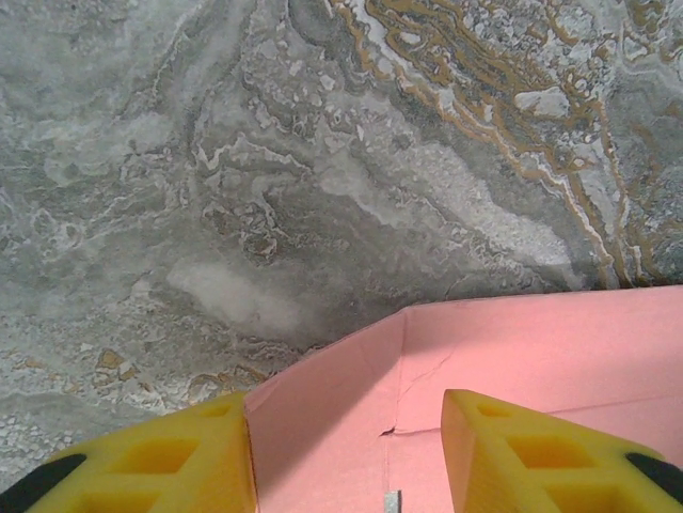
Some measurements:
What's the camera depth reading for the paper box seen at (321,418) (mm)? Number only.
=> 107
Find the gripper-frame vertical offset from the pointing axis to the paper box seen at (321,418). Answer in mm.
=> 12 down
